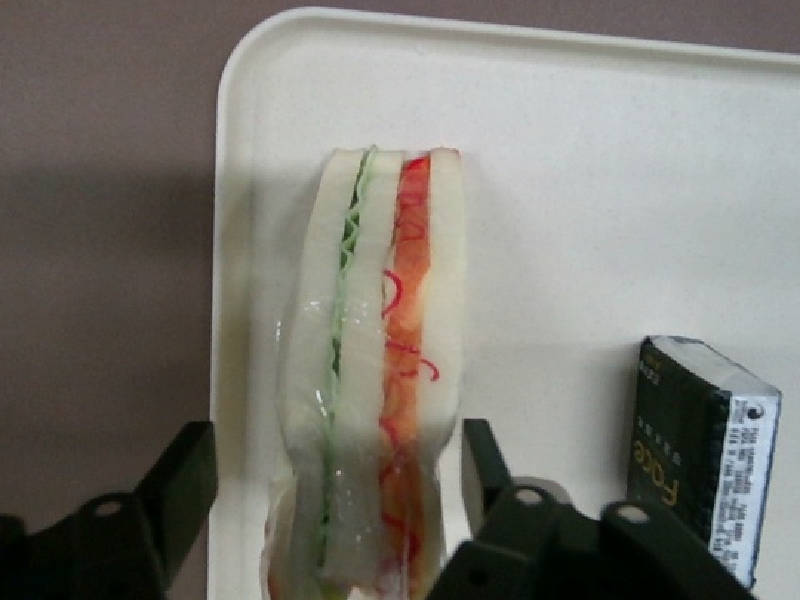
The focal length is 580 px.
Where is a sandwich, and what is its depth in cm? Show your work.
Location: (374, 380)
Opposite edges: (283, 366), (460, 383)
Span in the image = sqrt((460 - 283)^2 + (383 - 366)^2) = 178 px
Physical span: about 4.7 cm
Distance from the camera = focal length * physical span / span in the image = 580 * 4.7 / 178 = 15.3 cm
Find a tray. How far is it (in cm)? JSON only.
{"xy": [590, 185], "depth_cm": 22.4}
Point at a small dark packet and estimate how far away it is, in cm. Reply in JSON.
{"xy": [700, 452], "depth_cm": 18.5}
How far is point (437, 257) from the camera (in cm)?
15.9
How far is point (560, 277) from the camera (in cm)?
22.9
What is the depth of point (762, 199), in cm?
22.8
